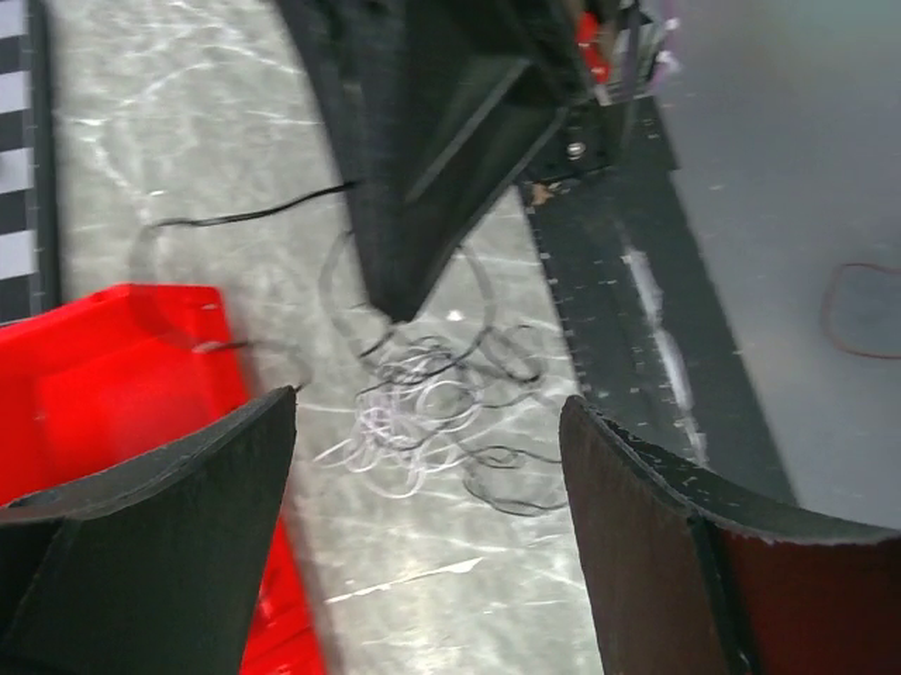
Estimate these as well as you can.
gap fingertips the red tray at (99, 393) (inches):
14.5
